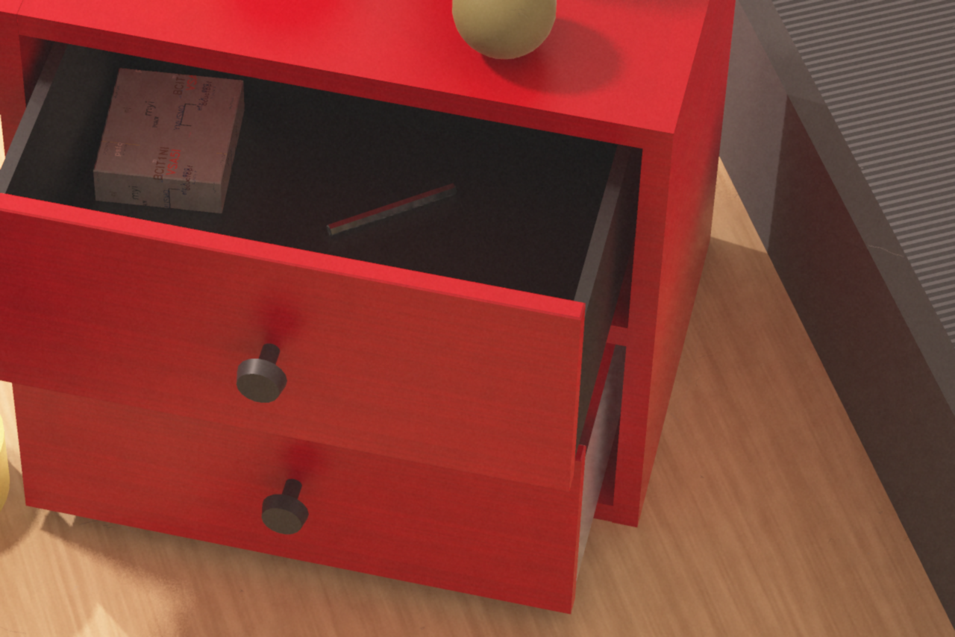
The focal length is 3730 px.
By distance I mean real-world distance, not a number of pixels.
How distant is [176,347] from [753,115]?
50.4 centimetres

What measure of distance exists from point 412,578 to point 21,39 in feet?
1.32

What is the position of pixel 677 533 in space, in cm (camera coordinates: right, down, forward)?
(12.2, 13.1, 227.1)

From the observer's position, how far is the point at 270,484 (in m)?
2.18

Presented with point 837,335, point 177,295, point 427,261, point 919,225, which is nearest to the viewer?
point 177,295

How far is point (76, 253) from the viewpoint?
1997 mm

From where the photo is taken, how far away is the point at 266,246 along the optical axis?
6.465 feet

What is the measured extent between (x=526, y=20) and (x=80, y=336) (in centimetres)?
30.1

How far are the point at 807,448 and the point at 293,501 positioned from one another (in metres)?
0.35

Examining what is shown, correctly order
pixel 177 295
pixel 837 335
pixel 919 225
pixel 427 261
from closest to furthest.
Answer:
pixel 177 295, pixel 427 261, pixel 837 335, pixel 919 225

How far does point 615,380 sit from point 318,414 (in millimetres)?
248

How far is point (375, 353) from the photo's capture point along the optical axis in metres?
2.00

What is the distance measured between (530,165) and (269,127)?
0.16 meters

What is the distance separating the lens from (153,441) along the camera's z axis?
7.127 ft

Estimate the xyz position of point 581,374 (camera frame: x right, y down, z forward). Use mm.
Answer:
(56, 31, 2022)

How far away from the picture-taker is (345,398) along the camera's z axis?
203.9 cm

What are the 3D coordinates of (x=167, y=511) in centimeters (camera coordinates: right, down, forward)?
(-18.5, 11.5, 222.2)

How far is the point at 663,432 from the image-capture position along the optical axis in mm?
2321

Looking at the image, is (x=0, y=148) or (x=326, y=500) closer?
(x=326, y=500)

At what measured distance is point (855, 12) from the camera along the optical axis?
3.81 metres

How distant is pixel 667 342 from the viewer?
2.23 meters

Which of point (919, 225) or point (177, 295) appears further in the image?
point (919, 225)
